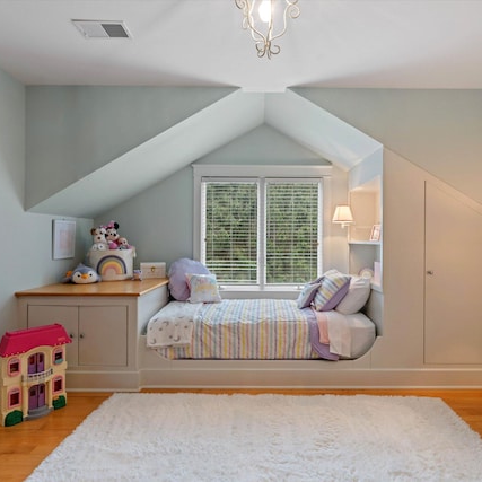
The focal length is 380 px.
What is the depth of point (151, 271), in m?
4.090
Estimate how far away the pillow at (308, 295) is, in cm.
353.3
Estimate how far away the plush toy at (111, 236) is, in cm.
393.6
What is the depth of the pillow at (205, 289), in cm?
379.5
